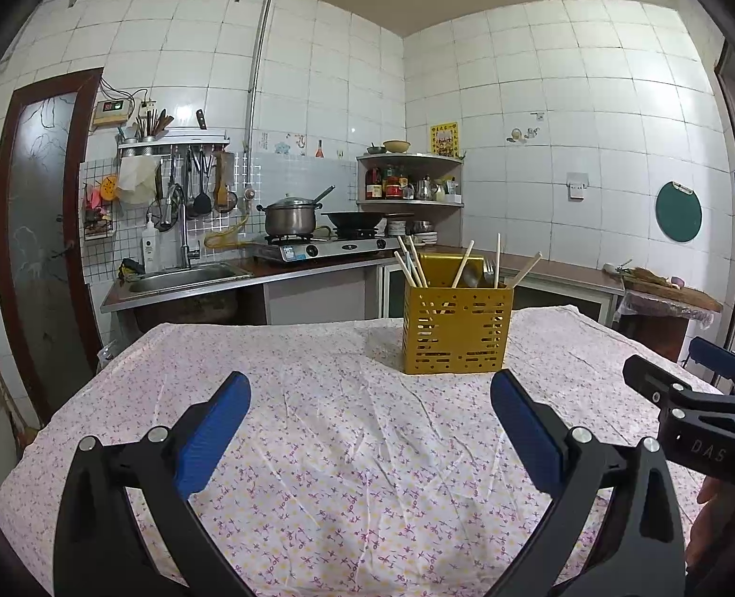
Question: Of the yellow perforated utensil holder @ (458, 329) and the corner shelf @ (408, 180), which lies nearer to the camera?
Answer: The yellow perforated utensil holder is closest.

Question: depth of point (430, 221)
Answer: Depth: 212 centimetres.

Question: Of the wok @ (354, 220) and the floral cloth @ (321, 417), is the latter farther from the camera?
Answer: No.

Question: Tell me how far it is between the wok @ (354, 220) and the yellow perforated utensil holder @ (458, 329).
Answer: About 121 centimetres apart.

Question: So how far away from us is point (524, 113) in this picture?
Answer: Estimated at 140 centimetres.

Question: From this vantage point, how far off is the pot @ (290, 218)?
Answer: 123 centimetres or so.

